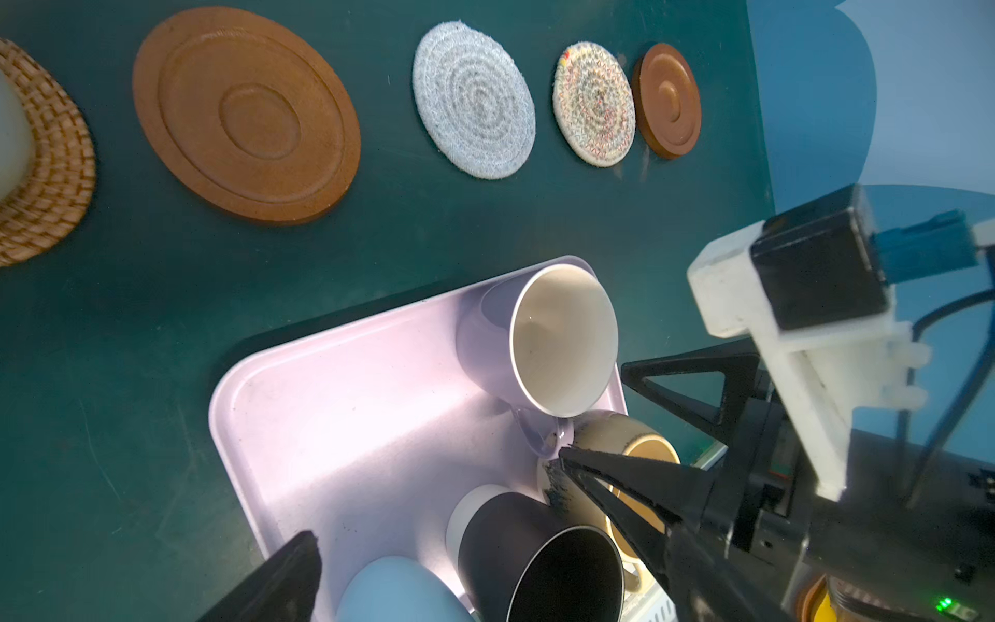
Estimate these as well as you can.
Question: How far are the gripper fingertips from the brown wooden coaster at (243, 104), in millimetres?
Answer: 247 millimetres

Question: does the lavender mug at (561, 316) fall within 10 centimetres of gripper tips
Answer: No

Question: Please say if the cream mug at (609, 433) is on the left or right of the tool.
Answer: Right

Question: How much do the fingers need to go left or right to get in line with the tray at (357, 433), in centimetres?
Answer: 8.8 centimetres left

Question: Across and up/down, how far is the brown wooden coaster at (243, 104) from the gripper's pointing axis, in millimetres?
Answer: 138 millimetres left; 110 millimetres up

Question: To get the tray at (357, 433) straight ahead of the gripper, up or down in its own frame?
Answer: Down

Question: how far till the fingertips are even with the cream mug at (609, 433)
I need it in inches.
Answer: 5.5 inches

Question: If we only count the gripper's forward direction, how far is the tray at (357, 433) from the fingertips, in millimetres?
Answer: 122 millimetres

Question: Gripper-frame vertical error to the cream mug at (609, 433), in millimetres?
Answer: 88 millimetres down

